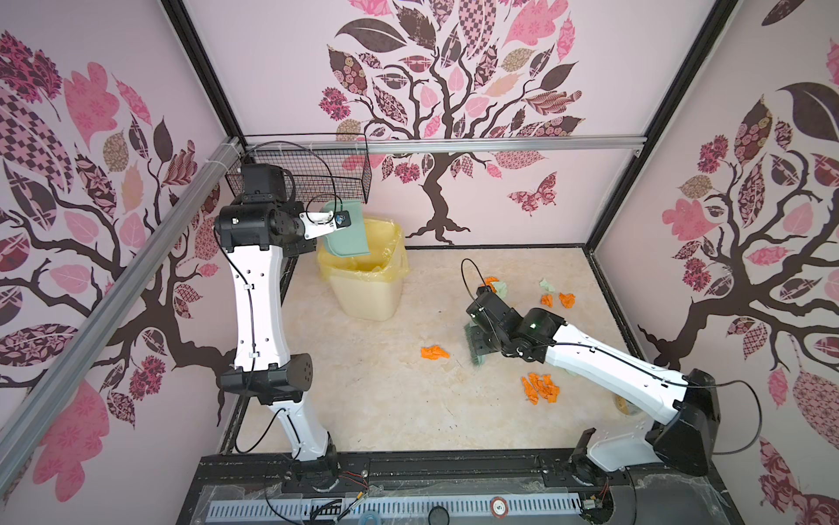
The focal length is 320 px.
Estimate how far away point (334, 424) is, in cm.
83.6
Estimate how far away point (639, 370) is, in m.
0.455
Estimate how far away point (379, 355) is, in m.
0.961
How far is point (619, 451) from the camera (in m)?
0.569
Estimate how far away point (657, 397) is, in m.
0.428
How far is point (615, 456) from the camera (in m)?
0.583
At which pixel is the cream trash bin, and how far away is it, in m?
(362, 297), 0.945 m
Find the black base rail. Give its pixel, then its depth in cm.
(551, 471), 75.1 cm
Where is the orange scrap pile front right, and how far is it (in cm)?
(535, 386), 87.7 cm
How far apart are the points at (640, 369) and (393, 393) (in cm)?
62.3
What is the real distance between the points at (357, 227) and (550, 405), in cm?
70.7
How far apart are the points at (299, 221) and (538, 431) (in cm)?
76.7
